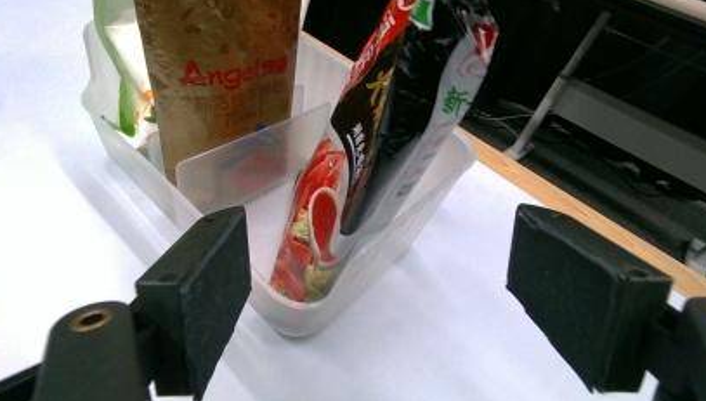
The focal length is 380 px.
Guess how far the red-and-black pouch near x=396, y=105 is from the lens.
Maybe 0.110 m.
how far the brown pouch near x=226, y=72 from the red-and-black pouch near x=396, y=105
Roughly 0.125 m.
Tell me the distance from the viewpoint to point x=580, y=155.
1.795 m or so.
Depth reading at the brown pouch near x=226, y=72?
Somewhere near 0.197 m.
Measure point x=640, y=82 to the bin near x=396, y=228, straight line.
Somewhere around 1.825 m.
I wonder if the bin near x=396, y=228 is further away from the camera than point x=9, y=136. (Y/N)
N
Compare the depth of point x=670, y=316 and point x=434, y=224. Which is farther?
Looks like point x=434, y=224.
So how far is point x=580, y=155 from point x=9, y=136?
I'd say 2.029 m.
